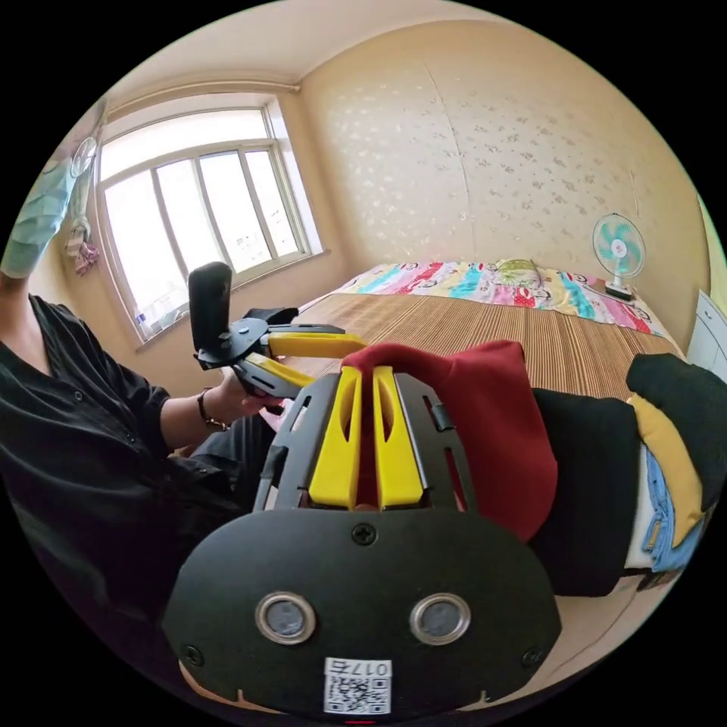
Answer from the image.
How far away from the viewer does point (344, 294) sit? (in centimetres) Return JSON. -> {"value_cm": 150}
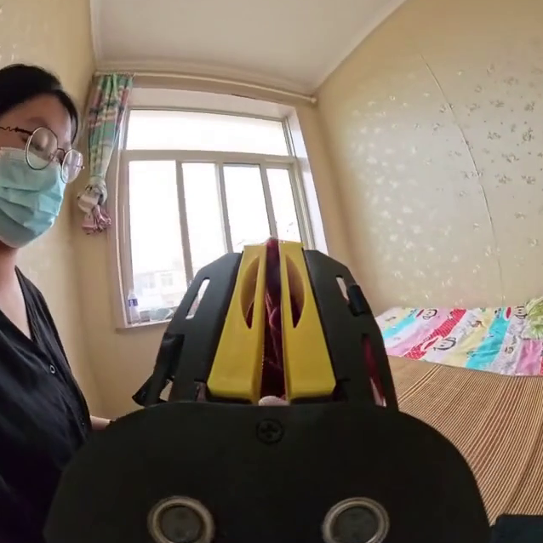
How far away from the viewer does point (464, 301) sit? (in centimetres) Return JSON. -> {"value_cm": 149}
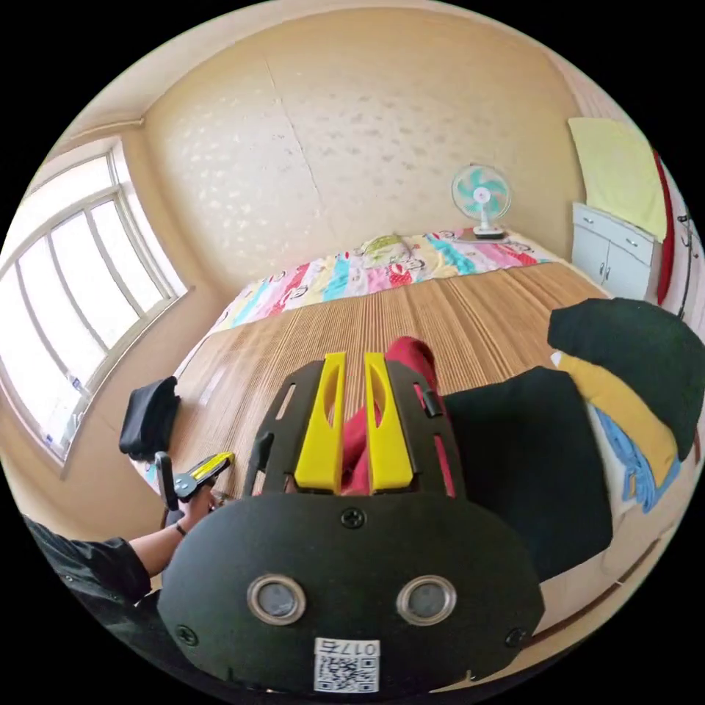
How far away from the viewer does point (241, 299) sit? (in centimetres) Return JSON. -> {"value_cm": 157}
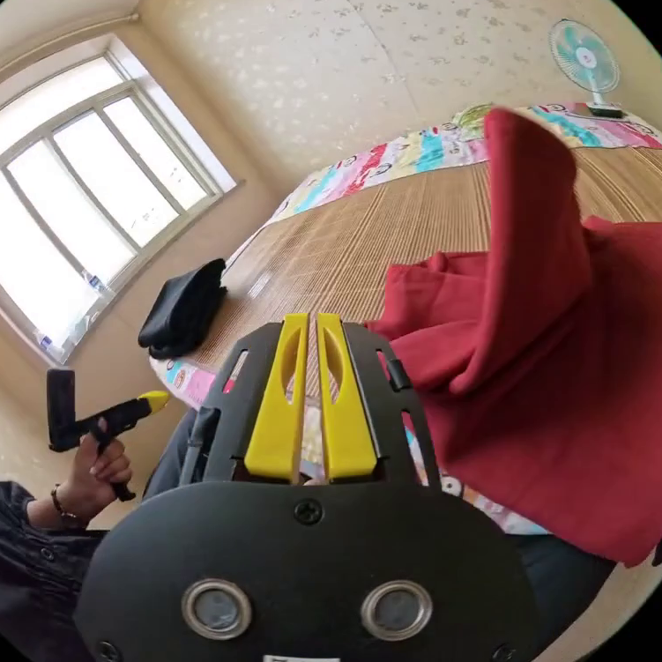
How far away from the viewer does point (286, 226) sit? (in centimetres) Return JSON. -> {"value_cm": 114}
